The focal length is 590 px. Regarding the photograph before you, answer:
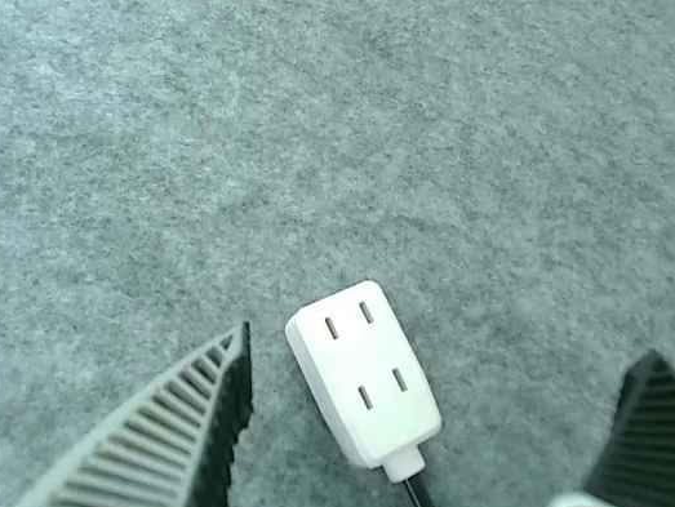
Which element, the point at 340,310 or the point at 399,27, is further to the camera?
the point at 399,27

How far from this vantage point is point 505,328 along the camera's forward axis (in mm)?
172

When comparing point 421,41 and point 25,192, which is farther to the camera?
point 421,41

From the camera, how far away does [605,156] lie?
19.4cm

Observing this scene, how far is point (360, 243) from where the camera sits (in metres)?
0.17

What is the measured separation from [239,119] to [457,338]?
8.8 centimetres

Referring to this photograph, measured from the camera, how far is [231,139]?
0.17m

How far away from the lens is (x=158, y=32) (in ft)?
0.55

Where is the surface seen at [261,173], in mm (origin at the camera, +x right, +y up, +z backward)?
(-22, 23, -166)

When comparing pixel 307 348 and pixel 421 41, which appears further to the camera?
pixel 421 41

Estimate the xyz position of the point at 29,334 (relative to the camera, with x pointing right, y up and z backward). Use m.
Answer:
(-0.075, -0.020, -0.139)

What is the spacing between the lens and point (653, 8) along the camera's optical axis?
0.751 feet

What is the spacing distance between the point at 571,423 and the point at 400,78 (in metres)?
0.12

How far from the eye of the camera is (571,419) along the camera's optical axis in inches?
6.80

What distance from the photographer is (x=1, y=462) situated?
131 millimetres

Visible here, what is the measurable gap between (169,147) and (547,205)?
11.4 cm

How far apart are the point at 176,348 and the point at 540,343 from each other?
4.03 inches

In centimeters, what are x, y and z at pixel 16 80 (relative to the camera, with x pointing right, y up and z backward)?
(-8.6, 4.6, -15.2)

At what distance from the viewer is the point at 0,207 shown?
143 mm

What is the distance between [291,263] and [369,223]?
26 millimetres

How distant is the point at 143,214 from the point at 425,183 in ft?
0.27
